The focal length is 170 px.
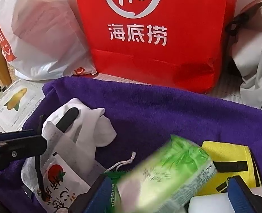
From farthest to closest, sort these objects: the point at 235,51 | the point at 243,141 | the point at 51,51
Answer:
the point at 51,51 → the point at 235,51 → the point at 243,141

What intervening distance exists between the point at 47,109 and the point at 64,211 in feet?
0.67

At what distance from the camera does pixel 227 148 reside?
0.15 metres

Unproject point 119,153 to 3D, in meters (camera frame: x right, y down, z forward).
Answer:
(-0.015, 0.054, 0.197)

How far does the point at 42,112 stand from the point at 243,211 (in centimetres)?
26.7

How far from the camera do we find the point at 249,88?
0.21 m

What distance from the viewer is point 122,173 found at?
170 mm

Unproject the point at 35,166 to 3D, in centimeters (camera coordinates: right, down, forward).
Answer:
(-10.6, 5.8, 15.9)

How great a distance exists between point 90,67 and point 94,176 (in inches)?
8.95

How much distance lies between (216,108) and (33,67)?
1.094 feet

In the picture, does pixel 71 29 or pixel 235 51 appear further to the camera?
pixel 71 29

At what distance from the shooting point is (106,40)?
0.864ft

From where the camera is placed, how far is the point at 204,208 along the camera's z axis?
8.6 centimetres

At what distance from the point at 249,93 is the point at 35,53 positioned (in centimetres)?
36.1

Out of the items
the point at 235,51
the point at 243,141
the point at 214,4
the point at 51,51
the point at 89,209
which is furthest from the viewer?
the point at 51,51

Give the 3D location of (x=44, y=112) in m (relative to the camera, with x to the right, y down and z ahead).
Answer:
(-0.134, 0.004, 0.242)

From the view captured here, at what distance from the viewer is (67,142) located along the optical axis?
0.606 ft

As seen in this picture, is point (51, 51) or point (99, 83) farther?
point (51, 51)

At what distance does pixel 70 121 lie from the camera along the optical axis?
206 millimetres

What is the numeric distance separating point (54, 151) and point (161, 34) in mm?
190

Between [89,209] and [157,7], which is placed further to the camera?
[157,7]

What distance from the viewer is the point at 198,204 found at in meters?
0.09

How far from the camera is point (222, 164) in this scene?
13.8 centimetres
